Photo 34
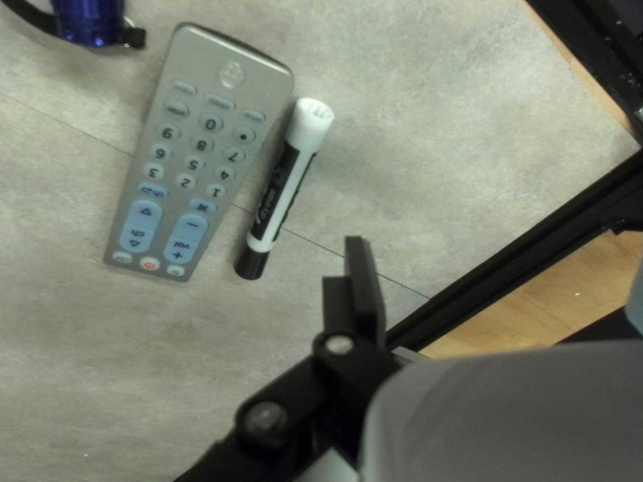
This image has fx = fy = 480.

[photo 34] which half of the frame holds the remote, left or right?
left
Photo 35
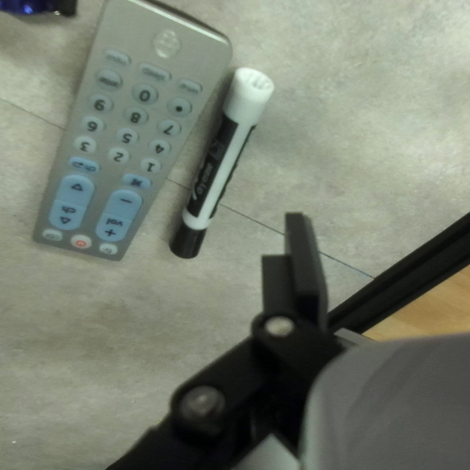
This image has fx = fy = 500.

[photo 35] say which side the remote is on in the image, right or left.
left
